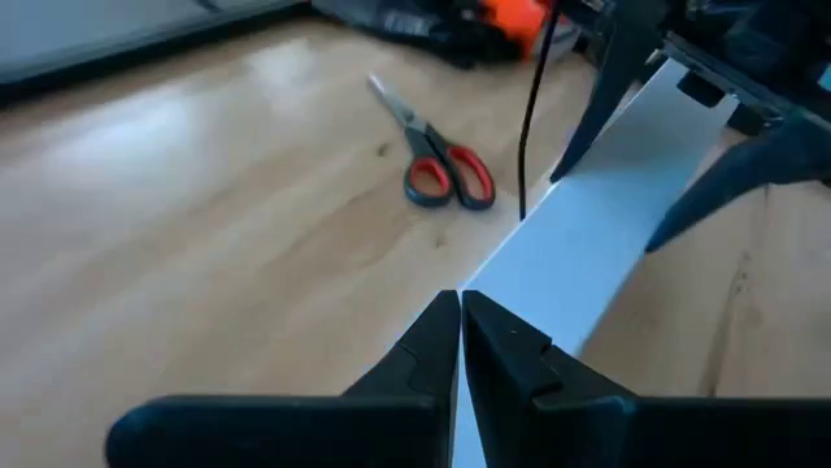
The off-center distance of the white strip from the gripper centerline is five centimetres to the right.
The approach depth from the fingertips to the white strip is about seven centimetres.
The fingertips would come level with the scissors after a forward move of twenty-five centimetres.
